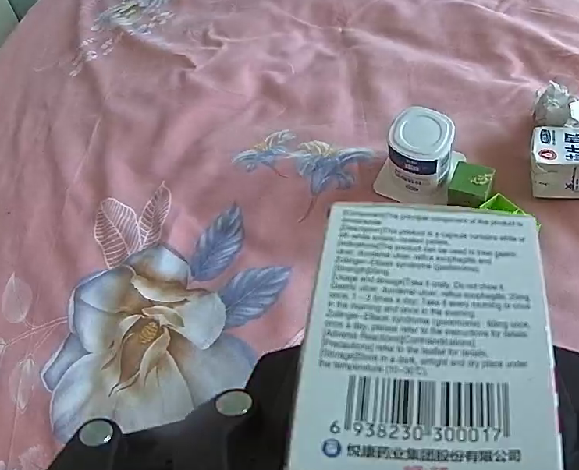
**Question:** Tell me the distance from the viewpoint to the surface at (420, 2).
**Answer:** 54.7 cm.

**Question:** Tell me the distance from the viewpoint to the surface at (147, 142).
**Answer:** 52.8 cm.

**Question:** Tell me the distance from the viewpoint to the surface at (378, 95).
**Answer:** 46.1 cm.

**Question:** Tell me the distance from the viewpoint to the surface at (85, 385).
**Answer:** 37.2 cm.

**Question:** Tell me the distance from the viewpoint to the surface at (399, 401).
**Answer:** 7.2 cm.

